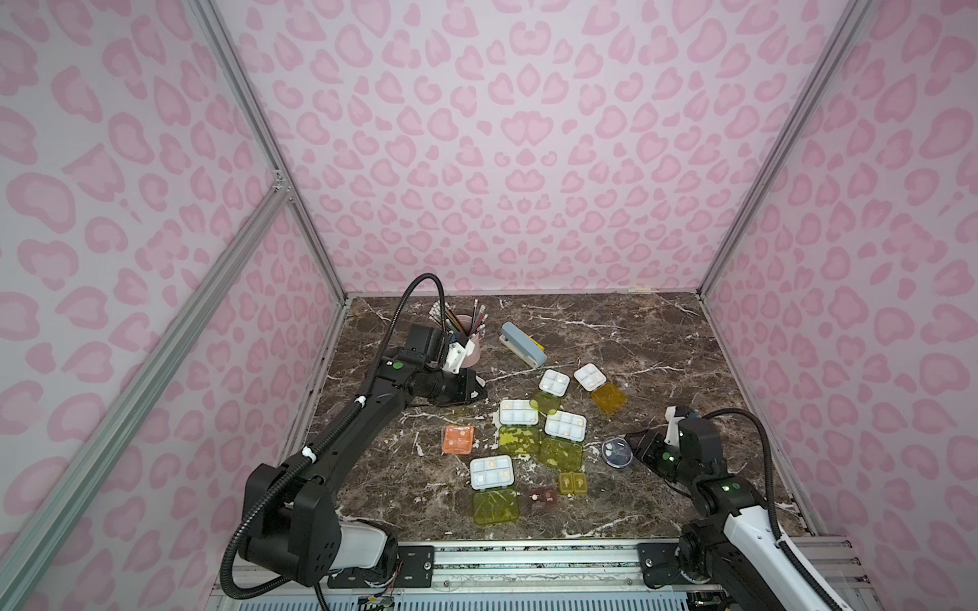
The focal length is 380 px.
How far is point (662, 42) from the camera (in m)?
0.77
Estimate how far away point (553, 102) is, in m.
0.85
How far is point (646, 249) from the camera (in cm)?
115.2
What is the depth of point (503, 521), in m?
0.81
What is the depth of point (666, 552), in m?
0.76
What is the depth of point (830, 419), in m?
0.82
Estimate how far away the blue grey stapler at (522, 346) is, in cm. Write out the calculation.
Actual size ≈ 15.5 cm
Edge pixels: (501, 327), (543, 364)
Size in the image = √((543 − 501)² + (364 − 327)²) = 56 px
Distance from the camera = focal length × actual size ÷ size in the image = 380 × 15.5 ÷ 56 = 105.2 cm
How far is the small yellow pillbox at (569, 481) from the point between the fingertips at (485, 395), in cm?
27.0
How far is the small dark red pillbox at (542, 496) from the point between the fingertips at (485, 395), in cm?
26.4
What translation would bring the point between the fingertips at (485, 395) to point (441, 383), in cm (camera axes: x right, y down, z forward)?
-7.5, -4.3, -11.5
